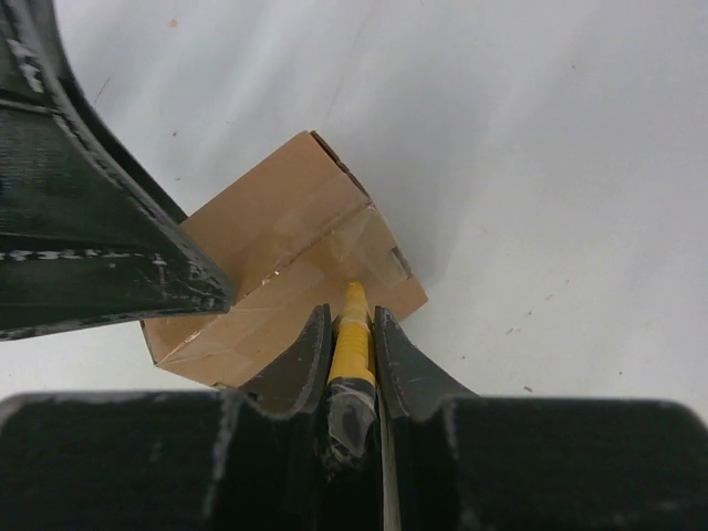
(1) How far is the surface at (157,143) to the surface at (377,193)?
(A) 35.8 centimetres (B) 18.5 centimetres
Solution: B
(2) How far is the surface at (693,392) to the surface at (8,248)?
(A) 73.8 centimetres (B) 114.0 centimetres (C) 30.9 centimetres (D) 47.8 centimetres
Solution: C
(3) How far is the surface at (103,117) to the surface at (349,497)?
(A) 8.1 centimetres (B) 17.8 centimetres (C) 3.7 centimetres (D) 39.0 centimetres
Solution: D
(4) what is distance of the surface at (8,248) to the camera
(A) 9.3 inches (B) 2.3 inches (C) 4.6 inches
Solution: C
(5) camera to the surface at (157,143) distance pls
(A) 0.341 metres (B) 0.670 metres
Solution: A
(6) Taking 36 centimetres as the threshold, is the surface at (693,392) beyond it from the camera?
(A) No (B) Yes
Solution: A
